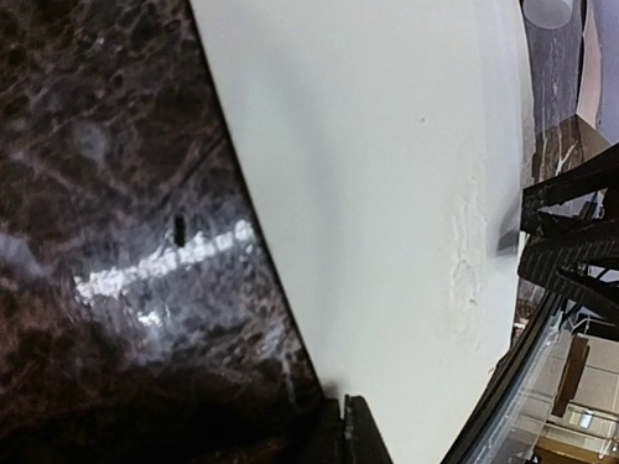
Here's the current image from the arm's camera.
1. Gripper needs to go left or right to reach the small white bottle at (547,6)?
To bring the tool in line with the small white bottle at (547,6), nudge it right.
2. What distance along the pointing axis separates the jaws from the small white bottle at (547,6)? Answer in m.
Counting only the direction the gripper points, the small white bottle at (547,6) is ahead of the jaw tips by 0.117 meters.
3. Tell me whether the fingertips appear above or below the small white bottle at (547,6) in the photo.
In the photo, the fingertips are below the small white bottle at (547,6).
